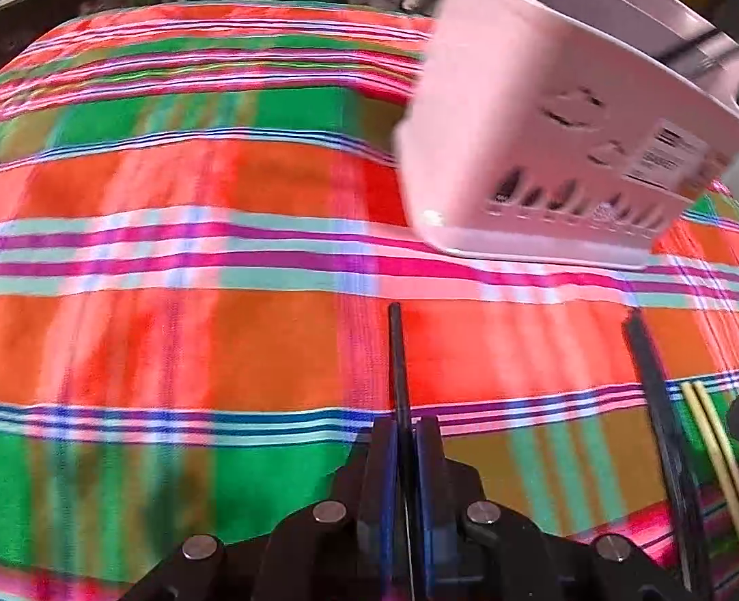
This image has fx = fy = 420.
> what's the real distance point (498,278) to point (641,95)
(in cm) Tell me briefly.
Approximately 9.7 cm.
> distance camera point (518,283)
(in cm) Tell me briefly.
Maybe 17.3 cm.
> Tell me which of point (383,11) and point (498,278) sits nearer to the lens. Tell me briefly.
Looks like point (498,278).
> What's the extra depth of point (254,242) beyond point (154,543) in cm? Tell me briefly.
About 6.3 cm.
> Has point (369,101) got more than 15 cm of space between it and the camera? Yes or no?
yes
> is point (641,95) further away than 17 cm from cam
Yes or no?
no
